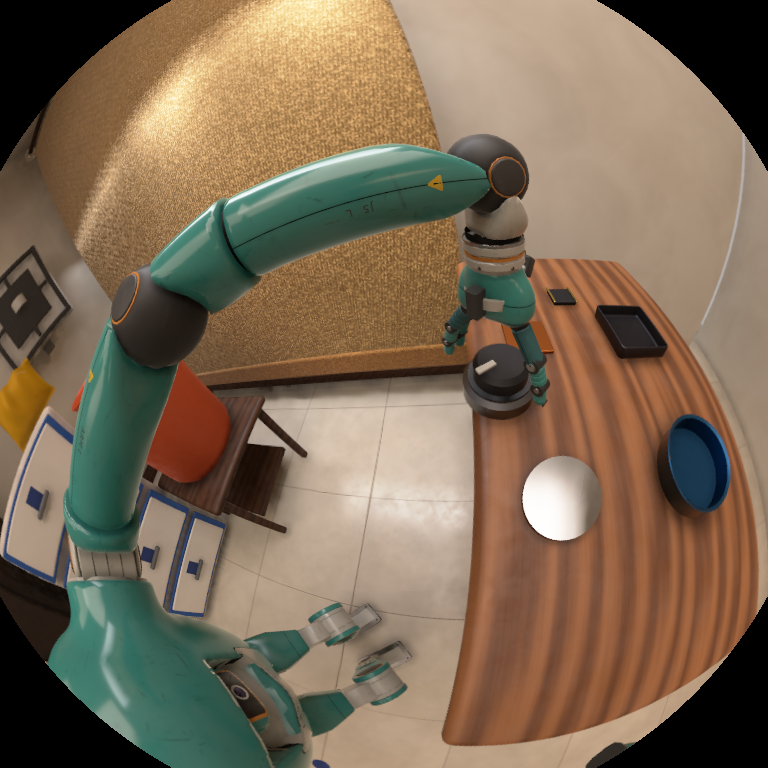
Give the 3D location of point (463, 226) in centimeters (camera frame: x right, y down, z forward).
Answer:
(30.1, -59.7, 84.9)

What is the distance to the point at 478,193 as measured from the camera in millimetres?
143

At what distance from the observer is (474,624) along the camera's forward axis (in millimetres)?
195

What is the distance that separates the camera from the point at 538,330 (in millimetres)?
428

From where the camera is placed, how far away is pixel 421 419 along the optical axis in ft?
4.28

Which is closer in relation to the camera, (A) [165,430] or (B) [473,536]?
(B) [473,536]

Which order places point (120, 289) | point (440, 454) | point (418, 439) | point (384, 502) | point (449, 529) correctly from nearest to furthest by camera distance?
point (120, 289) → point (449, 529) → point (384, 502) → point (440, 454) → point (418, 439)

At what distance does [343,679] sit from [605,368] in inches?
52.89

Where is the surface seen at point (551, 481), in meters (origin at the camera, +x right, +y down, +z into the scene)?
(0.206, 0.120, 0.265)

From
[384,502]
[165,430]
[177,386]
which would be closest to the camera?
[165,430]

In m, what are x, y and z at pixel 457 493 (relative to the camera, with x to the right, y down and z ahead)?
(0.309, 0.460, 1.017)

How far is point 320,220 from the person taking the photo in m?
0.14

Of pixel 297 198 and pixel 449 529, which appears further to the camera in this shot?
pixel 449 529

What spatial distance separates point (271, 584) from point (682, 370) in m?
1.59

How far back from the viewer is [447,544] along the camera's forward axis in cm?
89.0

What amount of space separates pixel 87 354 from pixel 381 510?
7.513 ft

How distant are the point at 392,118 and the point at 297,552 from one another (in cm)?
164.2

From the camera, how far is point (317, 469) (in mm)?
1271

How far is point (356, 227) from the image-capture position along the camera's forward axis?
156 mm

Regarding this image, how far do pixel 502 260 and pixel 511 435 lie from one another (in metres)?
0.24

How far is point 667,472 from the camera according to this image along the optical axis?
18.6cm

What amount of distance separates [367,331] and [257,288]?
0.51 metres

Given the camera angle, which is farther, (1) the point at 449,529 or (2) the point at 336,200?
(1) the point at 449,529
